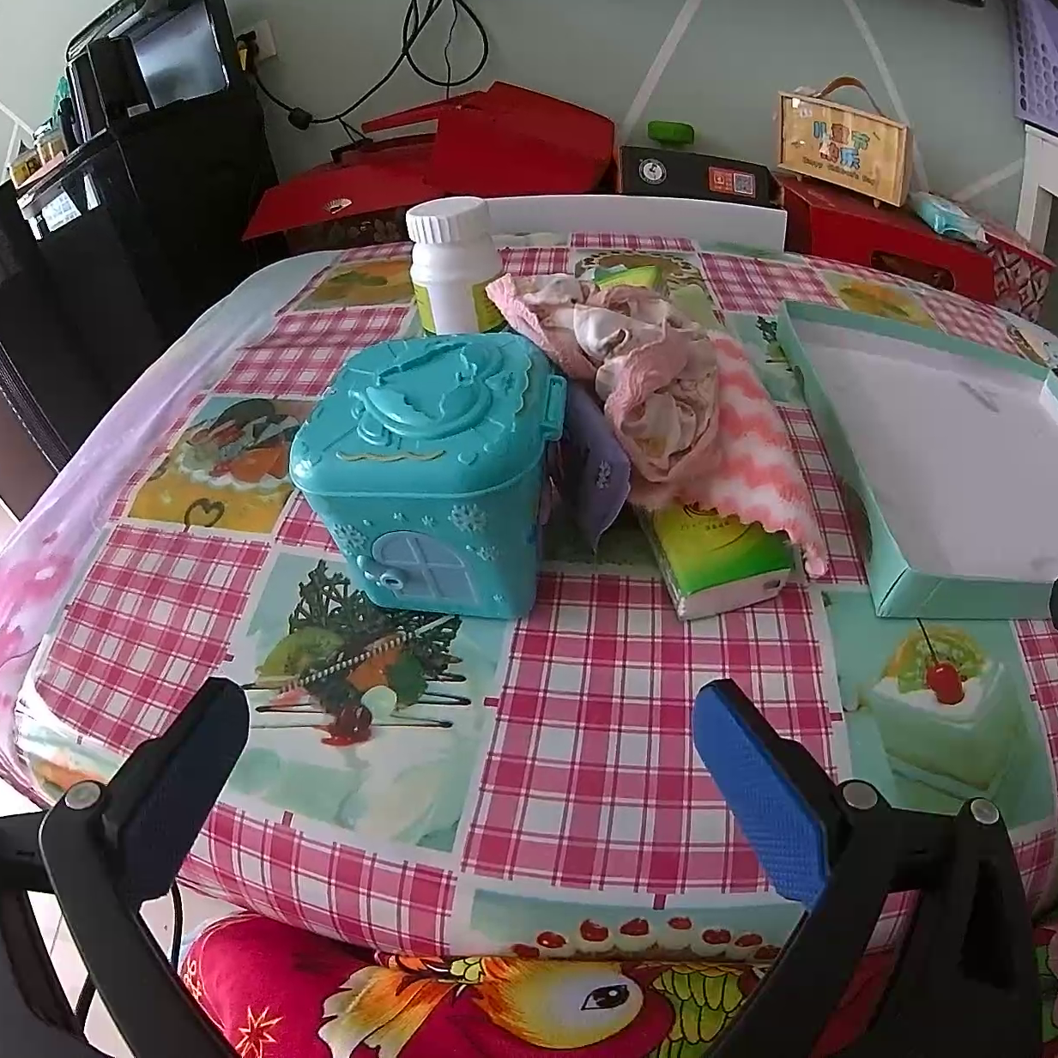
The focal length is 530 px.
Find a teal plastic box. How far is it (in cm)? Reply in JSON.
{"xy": [419, 459], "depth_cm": 14.2}
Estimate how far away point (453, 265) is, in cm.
28.5
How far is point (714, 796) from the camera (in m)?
0.139
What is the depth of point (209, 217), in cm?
60.8
